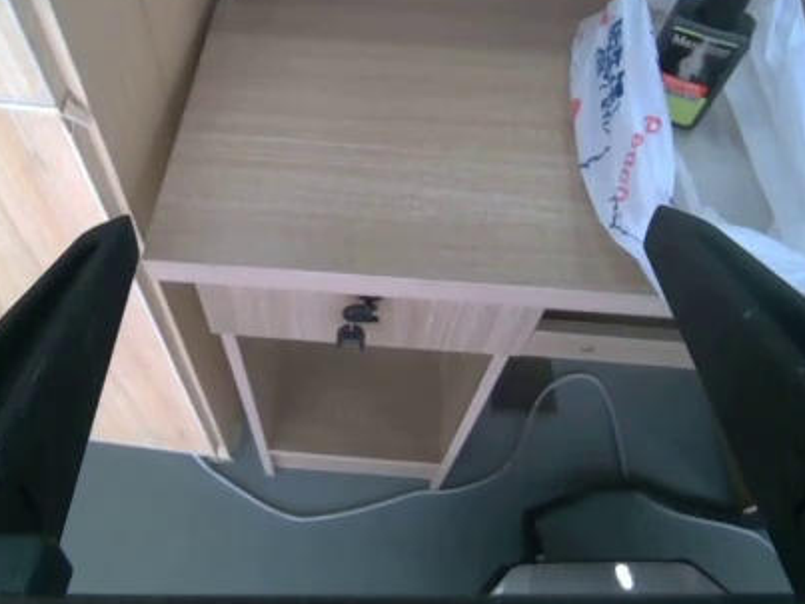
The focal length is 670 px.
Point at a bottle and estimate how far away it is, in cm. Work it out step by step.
Location: (702, 41)
Endpoints: (665, 22), (738, 63)
Size in the image = √((738 - 665)² + (63 - 22)²) = 84 px
Actual size ≈ 6.4 cm
Depth = focal length · actual size / size in the image = 670 · 6.4 / 84 = 51.0 cm
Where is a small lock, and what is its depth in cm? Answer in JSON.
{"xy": [352, 337], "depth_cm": 55.8}
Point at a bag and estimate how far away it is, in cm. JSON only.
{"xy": [752, 171], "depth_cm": 52.6}
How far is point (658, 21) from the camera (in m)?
0.563
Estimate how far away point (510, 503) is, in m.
1.090
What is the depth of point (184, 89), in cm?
63.2
